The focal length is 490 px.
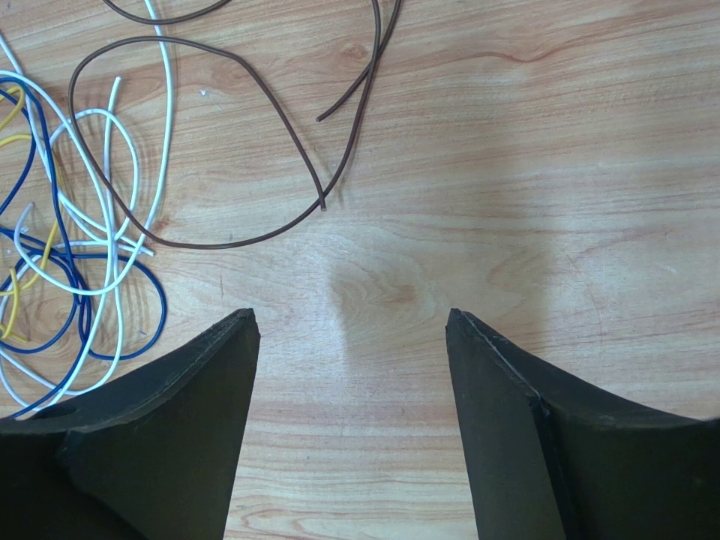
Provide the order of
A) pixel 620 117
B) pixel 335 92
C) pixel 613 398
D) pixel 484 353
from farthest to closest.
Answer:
pixel 335 92
pixel 620 117
pixel 484 353
pixel 613 398

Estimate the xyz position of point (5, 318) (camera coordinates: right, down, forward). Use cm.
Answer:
(-17.6, 2.4, 23.5)

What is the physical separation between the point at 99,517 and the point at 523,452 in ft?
0.212

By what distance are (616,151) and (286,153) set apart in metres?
0.116

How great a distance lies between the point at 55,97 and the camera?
0.692ft

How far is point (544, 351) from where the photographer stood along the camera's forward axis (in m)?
0.170

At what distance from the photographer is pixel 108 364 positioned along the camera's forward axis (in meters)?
0.220

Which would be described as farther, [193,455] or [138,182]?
[138,182]

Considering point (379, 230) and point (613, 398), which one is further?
point (379, 230)

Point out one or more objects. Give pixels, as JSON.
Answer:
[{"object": "dark brown cable", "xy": [250, 135]}]

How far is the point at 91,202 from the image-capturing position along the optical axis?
21.3 centimetres

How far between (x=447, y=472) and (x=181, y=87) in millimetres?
185

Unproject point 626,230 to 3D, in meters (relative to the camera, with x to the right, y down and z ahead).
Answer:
(0.087, -0.013, 0.159)

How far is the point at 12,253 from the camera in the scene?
0.749 ft

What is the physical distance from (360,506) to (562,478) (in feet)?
0.485

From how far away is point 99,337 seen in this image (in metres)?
0.220

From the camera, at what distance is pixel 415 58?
17.0 centimetres

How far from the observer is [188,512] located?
0.089m
